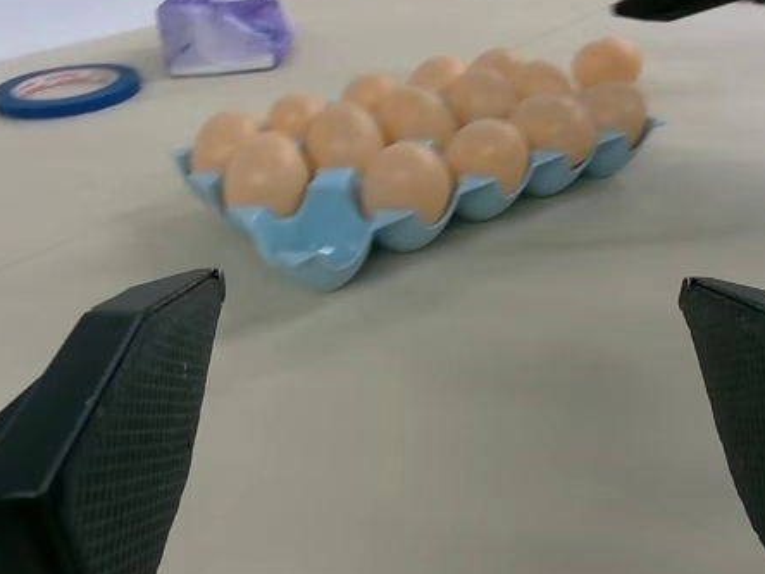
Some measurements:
the egg near (269,171) width, estimated (metres)	0.04
camera-to-egg near (269,171) distance (metres)	0.31
